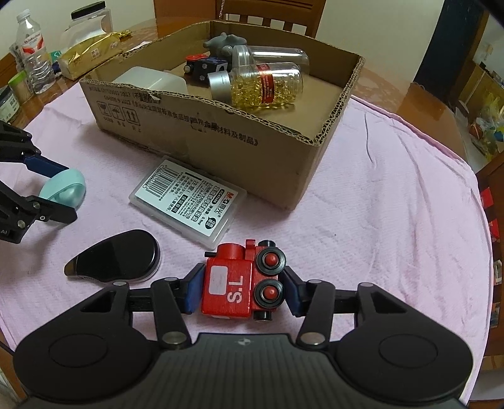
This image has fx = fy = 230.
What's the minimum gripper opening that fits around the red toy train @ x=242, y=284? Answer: 4.1 cm
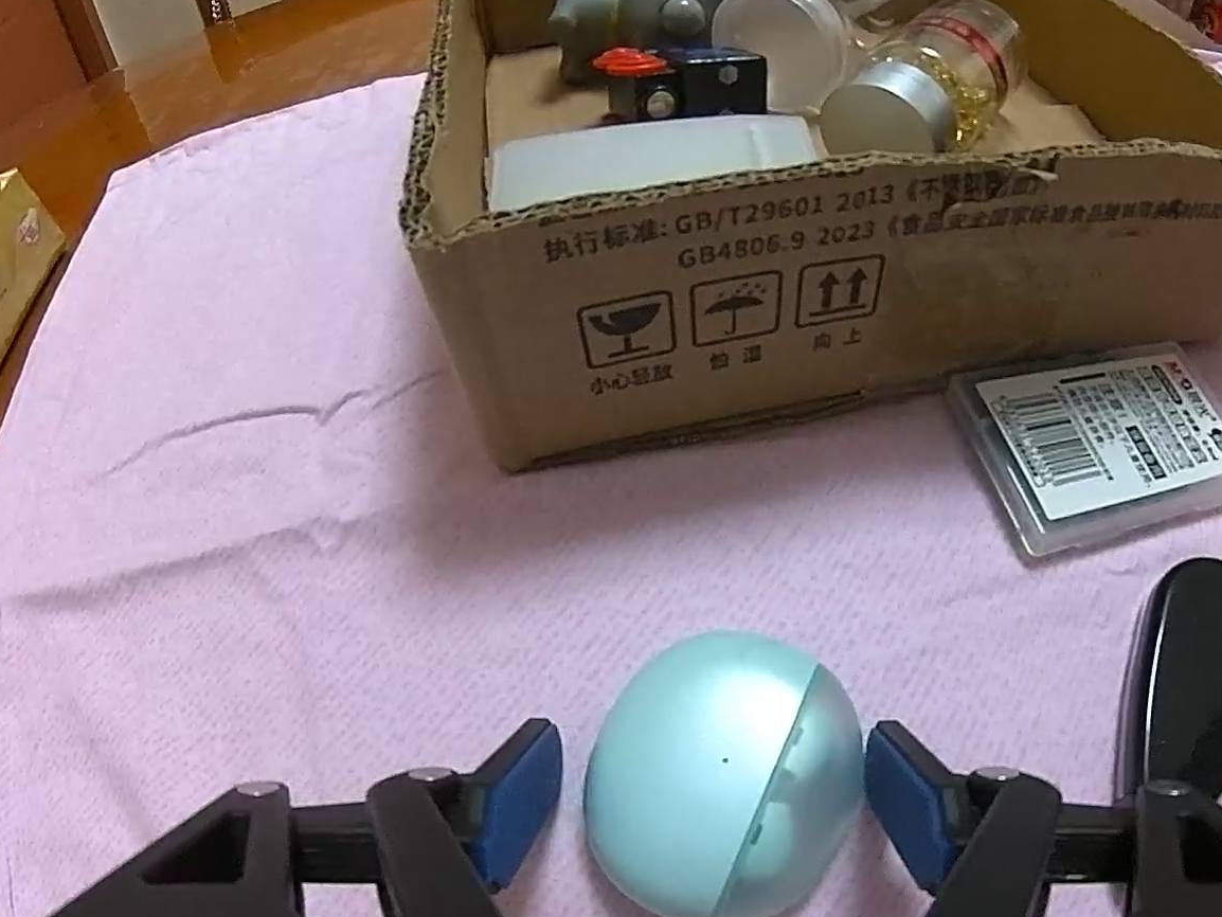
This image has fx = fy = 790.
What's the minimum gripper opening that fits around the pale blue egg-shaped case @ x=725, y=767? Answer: 4.8 cm
